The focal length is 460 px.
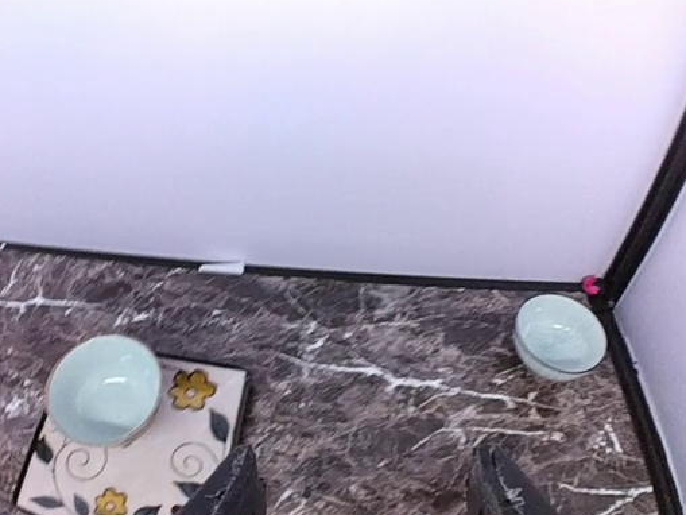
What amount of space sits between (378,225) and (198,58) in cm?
29.1

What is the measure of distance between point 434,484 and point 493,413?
0.349 feet

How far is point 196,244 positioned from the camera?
0.606 m

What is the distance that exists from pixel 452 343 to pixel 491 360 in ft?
0.166

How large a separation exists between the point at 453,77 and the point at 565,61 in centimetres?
12.5

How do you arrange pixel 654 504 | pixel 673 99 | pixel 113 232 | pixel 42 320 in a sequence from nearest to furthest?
pixel 654 504 < pixel 673 99 < pixel 42 320 < pixel 113 232

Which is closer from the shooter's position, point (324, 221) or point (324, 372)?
point (324, 372)

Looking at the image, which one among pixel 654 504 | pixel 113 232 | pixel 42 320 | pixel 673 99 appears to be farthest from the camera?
pixel 113 232

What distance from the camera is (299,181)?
534 mm

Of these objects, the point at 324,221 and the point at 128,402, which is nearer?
the point at 128,402

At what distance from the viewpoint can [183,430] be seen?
416mm

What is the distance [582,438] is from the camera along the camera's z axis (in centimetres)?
42.9

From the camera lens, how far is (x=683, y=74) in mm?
405

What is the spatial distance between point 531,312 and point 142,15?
0.536 meters

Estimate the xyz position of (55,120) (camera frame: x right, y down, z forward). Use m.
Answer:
(-0.360, -0.165, 0.483)

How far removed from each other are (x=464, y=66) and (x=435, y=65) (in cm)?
3.0

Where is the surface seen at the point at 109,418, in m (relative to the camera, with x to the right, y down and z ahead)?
(-0.226, 0.157, 0.392)

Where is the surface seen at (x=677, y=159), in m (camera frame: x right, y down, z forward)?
(0.408, -0.115, 0.453)

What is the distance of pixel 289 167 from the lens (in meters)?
0.523

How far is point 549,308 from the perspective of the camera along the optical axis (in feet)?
1.653

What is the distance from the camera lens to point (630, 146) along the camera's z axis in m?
0.475

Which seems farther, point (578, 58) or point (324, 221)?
point (324, 221)

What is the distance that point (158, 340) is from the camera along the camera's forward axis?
0.504m
